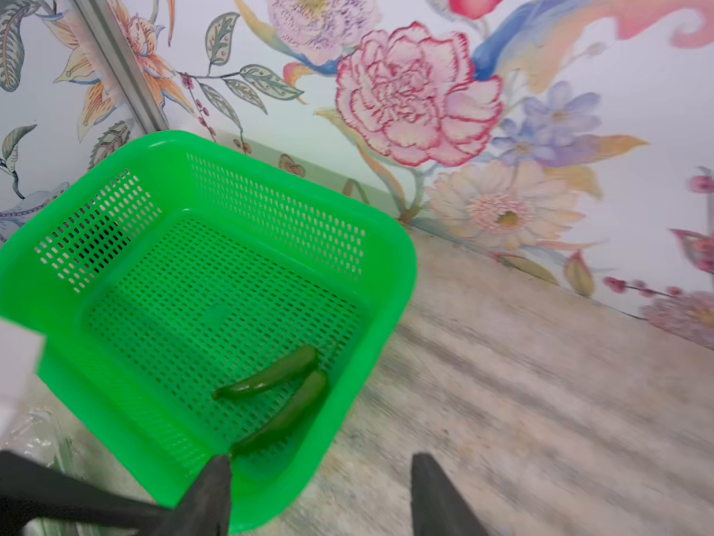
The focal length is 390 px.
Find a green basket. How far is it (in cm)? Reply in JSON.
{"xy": [195, 263], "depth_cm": 47.9}
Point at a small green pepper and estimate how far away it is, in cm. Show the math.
Pixel: (295, 364)
Edges: (226, 399), (317, 352)
Size in the image = √((317 − 226)² + (399 − 352)²) = 102 px
True size ≈ 9.4 cm
Distance from the camera = focal length × true size ÷ size in the image = 390 × 9.4 ÷ 102 = 35.9 cm
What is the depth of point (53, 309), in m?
0.432
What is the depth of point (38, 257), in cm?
41.8
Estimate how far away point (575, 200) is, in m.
0.328
